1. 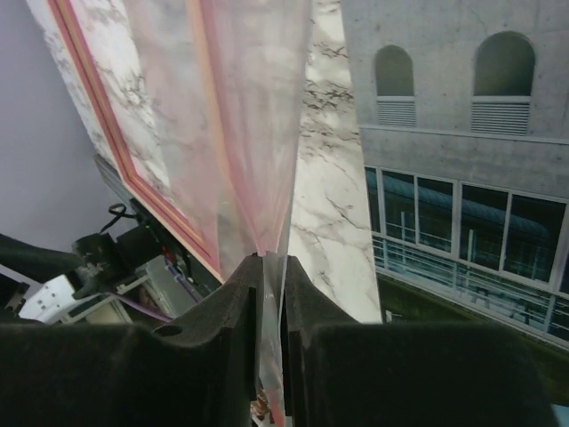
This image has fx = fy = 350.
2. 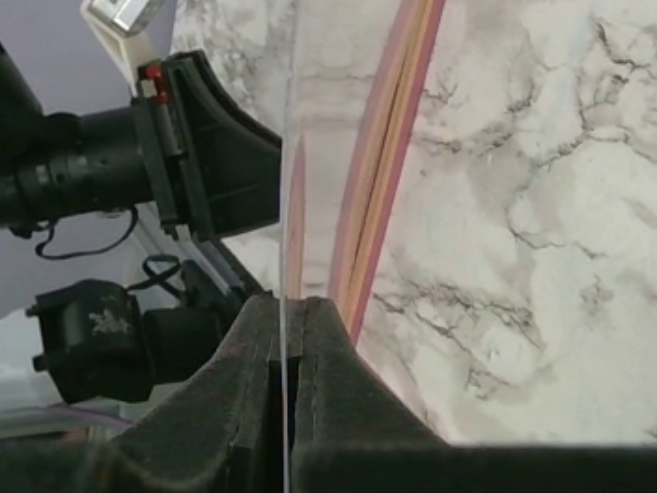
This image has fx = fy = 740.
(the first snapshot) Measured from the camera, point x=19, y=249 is 318 millimetres away.
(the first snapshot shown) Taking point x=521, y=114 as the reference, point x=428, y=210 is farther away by 44 millimetres.
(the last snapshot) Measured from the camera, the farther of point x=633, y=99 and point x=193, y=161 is point x=193, y=161.
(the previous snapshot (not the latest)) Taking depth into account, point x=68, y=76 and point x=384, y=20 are 617 millimetres apart.
